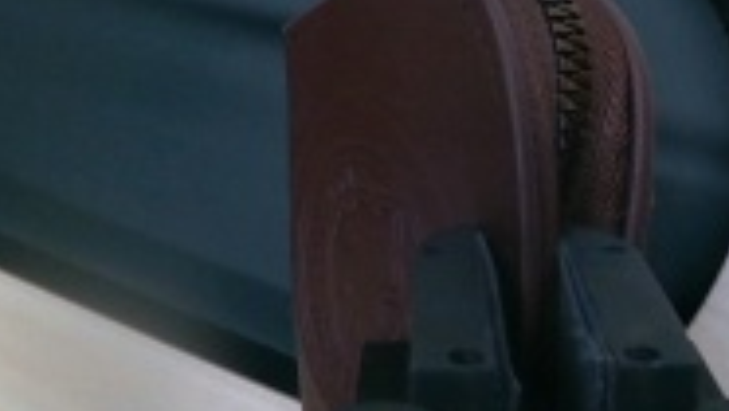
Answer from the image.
[request] Depth reading at the point @ (5, 72)? Roughly is fine. Don't use digits.
[reply] Thirty centimetres.
[request] What is the depth value of the surface at (107, 393)? Roughly is fine. Don't use digits.
[reply] Twenty-eight centimetres.
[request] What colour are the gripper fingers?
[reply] They are a dark grey with a bluish tint.
[request] is the surface at (727, 95) behind the surface at (186, 150) depth-wise
True or false?
[reply] False.
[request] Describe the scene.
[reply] A brown, zippered case or pouch stands upright close to the camera, with two dark gripper fingers at the bottom of the view. Behind it is a large dark blue-grey object with a curved edge. A pale surface shows in the lower corners, and the picture is dim and blurry.
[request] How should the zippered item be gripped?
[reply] Gently, across its narrow sides.
[request] Estimate depth: the surface at (1, 178). Roughly is fine. Don't use digits.
[reply] Thirty centimetres.
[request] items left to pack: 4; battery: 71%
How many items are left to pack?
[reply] 4 items.
